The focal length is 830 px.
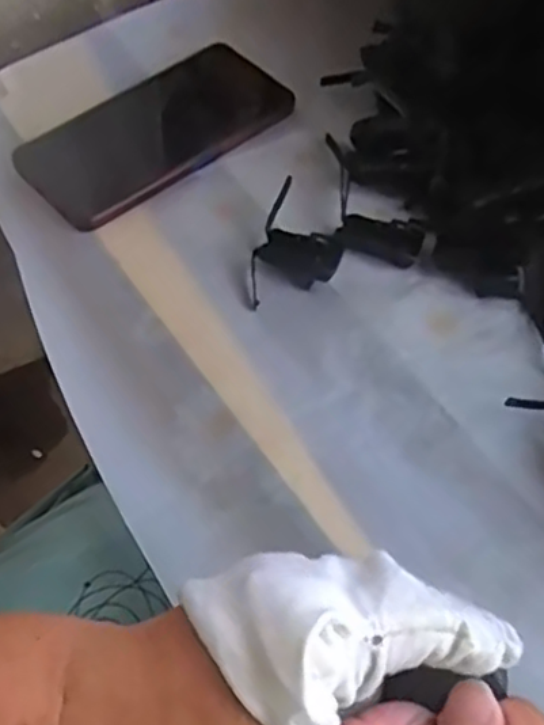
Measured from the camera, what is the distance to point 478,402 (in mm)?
411

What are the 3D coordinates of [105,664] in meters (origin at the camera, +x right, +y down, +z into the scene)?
(-0.049, 0.090, 0.237)

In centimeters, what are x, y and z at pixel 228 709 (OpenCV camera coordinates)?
(-1.2, 9.3, 21.6)

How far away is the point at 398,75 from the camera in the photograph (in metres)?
0.530

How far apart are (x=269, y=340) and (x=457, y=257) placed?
115 millimetres

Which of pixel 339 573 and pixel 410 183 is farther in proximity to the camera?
pixel 410 183

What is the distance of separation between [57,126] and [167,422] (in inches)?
8.52

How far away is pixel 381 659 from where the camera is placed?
22.6cm

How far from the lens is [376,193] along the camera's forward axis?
1.607ft

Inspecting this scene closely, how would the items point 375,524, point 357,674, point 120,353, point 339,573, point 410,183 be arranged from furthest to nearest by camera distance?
point 410,183 > point 120,353 > point 375,524 > point 339,573 > point 357,674

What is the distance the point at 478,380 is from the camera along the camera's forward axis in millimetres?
418

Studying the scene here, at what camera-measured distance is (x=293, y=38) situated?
576 millimetres

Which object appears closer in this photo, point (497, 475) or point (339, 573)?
point (339, 573)

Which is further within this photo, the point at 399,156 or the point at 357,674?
the point at 399,156

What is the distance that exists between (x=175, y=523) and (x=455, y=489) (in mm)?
133

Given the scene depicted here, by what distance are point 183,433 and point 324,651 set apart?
214 millimetres

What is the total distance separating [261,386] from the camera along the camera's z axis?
1.358ft

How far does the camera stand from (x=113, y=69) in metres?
0.540

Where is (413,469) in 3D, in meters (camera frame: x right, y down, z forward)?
(0.066, 0.050, 0.391)

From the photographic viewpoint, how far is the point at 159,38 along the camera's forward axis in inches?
21.92

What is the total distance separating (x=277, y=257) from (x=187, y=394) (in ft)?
0.314

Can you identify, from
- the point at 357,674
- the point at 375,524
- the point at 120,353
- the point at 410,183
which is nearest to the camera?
the point at 357,674

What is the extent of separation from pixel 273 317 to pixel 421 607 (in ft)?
0.763
